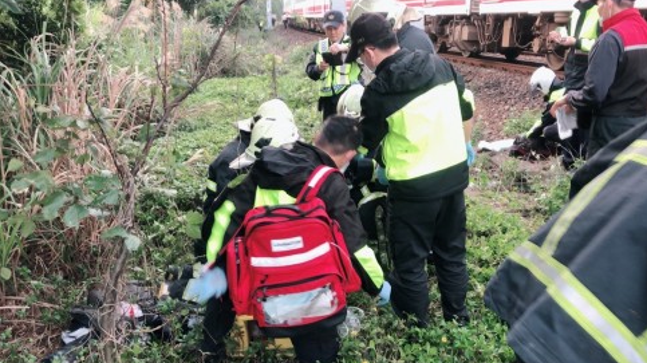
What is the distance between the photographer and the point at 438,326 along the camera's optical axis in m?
2.93

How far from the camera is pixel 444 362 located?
2643 mm

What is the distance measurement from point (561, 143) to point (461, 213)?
321 centimetres

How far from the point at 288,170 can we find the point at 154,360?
1.16 m

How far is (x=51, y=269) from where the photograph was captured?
11.1 ft

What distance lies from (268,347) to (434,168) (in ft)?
4.00

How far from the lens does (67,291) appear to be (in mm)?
3225

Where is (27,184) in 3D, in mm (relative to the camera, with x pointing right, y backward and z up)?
(-1085, -2077, -11)

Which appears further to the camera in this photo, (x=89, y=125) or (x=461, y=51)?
(x=461, y=51)

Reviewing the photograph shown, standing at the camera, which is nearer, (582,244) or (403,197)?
(582,244)

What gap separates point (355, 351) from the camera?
2658 millimetres

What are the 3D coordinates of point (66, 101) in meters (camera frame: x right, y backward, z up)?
(-1.60, -3.53, 0.50)

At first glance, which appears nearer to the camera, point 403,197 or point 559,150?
point 403,197

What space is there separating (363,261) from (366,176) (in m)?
1.32

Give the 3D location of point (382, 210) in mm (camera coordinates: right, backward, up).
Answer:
(371, -3441, -185)

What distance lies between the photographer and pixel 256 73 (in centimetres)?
1434

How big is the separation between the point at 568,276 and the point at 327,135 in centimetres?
189

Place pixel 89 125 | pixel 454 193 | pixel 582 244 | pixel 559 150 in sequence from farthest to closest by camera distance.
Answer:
1. pixel 559 150
2. pixel 454 193
3. pixel 89 125
4. pixel 582 244

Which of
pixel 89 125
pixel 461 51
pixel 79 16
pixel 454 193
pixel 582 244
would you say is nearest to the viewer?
pixel 582 244

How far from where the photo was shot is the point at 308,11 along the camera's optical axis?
1145 inches

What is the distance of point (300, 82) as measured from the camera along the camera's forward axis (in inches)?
445

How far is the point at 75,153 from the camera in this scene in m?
3.23

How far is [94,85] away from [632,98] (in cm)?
388
